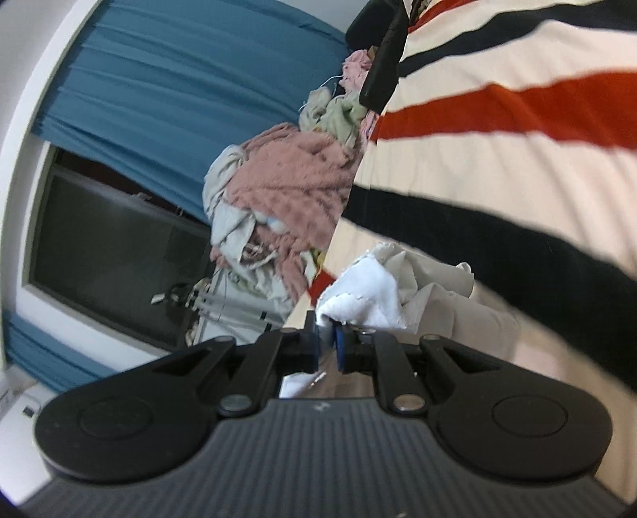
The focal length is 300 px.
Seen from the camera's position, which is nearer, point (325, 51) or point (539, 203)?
point (539, 203)

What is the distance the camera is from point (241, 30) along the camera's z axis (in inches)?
55.88

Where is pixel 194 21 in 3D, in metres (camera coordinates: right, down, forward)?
(-0.818, -1.425, 1.313)

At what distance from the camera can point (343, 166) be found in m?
1.128

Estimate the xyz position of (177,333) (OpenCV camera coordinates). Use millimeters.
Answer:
(-1011, 590, 1796)

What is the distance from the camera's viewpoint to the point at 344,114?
1182 millimetres

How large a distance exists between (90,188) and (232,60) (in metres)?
1.246

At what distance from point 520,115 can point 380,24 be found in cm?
138.0

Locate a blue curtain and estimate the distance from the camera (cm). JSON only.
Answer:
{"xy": [192, 93], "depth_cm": 144.0}

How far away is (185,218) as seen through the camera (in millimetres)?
1741

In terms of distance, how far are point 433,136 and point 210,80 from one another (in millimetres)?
1505

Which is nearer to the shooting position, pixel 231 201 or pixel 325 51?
pixel 231 201

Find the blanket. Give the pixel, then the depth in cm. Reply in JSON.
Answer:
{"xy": [497, 159], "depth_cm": 31.9}

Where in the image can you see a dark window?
(102, 255)

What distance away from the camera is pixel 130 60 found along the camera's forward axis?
1256mm

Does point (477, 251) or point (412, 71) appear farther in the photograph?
point (412, 71)

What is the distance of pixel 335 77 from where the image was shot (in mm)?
1490

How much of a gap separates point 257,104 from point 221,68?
1.092ft

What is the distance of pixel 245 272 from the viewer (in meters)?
1.304

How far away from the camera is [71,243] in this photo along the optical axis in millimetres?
1488
